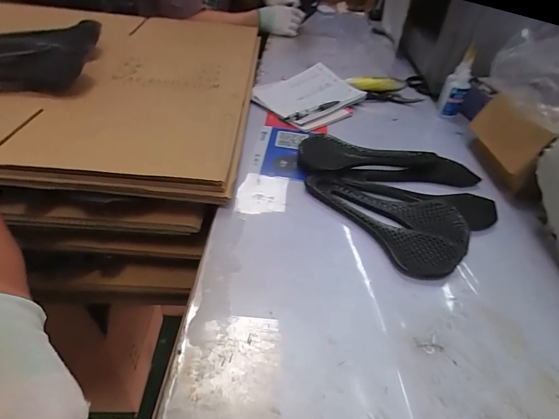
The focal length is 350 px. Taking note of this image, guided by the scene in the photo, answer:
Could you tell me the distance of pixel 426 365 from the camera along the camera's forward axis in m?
0.323

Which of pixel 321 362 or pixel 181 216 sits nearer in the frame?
pixel 321 362

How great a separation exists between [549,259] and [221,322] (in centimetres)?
42.1

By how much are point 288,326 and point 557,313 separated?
300 millimetres

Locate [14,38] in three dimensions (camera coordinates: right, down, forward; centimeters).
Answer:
(-47.9, -30.8, 62.6)

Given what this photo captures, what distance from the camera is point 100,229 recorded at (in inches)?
19.25

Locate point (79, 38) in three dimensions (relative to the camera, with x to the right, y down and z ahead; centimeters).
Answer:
(-39.6, -33.9, 68.8)

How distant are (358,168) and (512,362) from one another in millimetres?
306

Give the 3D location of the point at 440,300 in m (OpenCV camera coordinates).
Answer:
(0.177, 0.100, 0.382)

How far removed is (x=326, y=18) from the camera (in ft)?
3.977

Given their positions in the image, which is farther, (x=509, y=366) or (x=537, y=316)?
(x=537, y=316)

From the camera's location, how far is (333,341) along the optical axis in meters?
0.333

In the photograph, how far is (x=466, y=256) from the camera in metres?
0.422

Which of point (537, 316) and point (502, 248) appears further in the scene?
point (502, 248)

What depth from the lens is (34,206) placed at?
1.525ft

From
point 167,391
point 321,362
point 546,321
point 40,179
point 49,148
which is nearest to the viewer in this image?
point 167,391

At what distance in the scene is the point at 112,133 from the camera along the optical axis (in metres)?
0.692

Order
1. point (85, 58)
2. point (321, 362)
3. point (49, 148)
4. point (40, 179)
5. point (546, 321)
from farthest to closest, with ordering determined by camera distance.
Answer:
point (49, 148) > point (85, 58) > point (40, 179) > point (546, 321) > point (321, 362)

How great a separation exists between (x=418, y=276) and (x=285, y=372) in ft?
0.635

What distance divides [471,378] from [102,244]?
0.501m

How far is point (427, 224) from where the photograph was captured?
455 millimetres

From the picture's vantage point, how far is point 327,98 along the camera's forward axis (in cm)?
68.6

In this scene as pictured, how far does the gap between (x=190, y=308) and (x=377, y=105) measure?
1.941 ft
